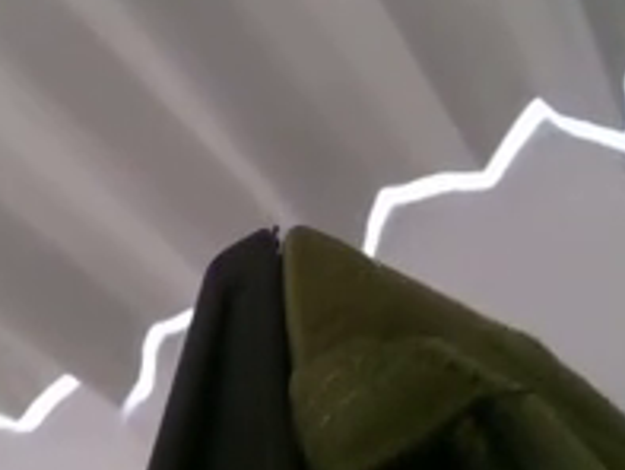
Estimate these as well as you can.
The distance from the camera to the point at x=115, y=134 is 1.28 m.
Of the point at x=195, y=58 and the point at x=594, y=90, the one nearer the lens is the point at x=195, y=58.
The depth at the point at x=42, y=350 is 1.48 m.
In this image, the depth of the point at x=506, y=33 is roughly 1.34 m.
The distance from the camera to the point at x=198, y=179 is 1.38 m.
Seen from the camera, the point at x=33, y=322 lies at a depth of 1.45 m.
